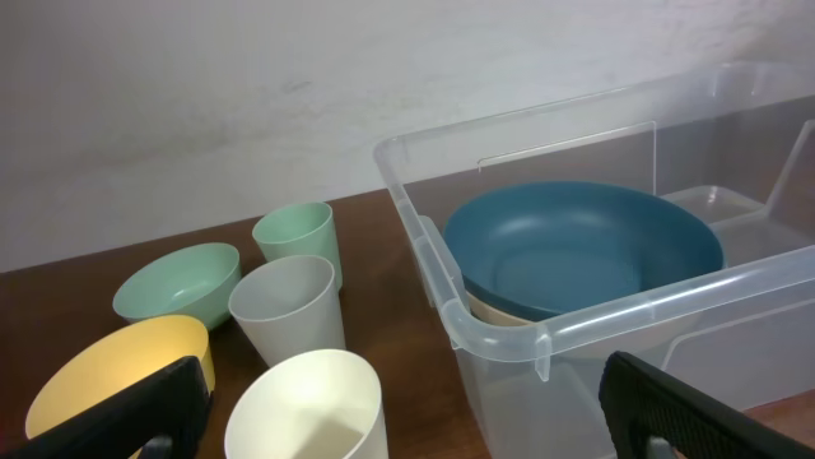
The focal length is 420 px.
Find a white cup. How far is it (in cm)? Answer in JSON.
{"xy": [284, 300], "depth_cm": 33.2}
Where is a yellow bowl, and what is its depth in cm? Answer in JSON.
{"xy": [150, 343], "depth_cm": 33.9}
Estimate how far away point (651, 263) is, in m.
0.344
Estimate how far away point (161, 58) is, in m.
0.512
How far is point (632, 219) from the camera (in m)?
0.371
